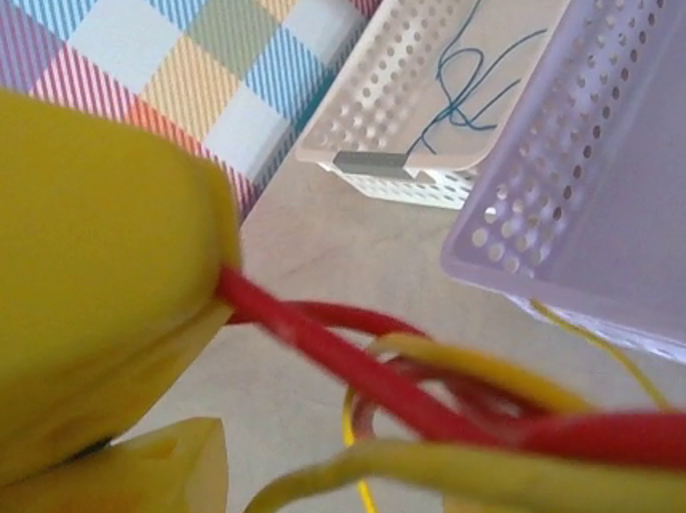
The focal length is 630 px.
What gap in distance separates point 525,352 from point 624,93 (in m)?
0.173

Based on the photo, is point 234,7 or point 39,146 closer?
point 39,146

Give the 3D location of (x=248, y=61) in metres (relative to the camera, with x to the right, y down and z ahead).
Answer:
(-0.110, -0.227, 0.713)

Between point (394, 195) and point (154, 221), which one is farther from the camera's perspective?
point (394, 195)

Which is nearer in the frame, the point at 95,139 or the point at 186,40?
the point at 95,139

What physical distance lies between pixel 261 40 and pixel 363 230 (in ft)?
1.041

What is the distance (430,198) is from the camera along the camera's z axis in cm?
46.3

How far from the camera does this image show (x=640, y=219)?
35.3cm

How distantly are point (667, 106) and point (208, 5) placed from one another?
49.2cm

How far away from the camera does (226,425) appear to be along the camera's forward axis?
52.7cm

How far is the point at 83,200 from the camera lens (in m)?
0.046

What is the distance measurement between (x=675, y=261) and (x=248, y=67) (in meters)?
0.527

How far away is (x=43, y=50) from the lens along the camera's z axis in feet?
1.937

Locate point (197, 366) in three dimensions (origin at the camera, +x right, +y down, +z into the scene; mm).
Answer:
(-139, 105, 604)

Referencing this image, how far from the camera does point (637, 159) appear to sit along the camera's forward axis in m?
0.375

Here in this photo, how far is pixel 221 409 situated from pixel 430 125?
300 millimetres

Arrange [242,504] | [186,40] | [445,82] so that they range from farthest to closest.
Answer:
[186,40] → [445,82] → [242,504]

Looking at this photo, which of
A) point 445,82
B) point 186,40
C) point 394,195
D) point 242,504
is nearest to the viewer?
point 242,504

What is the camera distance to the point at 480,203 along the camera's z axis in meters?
0.333

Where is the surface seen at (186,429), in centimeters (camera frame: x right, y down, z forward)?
(-2.1, 2.3, 8.7)

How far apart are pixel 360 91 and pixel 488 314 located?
0.761 ft

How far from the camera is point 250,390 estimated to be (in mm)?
529

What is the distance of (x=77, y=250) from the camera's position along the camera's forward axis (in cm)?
4.5
